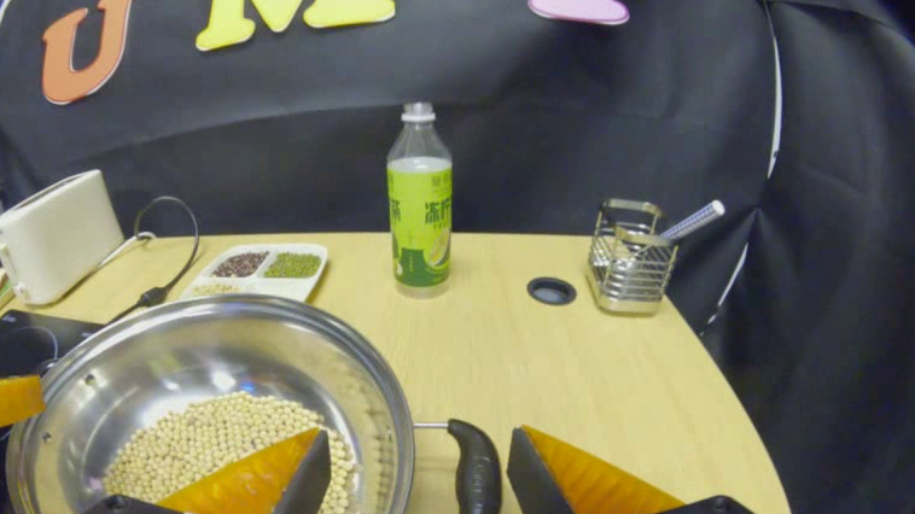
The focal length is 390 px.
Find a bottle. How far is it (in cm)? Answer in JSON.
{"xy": [421, 156], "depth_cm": 33.3}
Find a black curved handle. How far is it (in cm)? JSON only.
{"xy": [476, 449], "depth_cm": 17.4}
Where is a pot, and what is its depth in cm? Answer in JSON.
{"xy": [197, 349], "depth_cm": 27.5}
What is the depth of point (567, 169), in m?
0.60
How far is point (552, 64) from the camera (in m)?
0.49
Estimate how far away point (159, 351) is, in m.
0.26
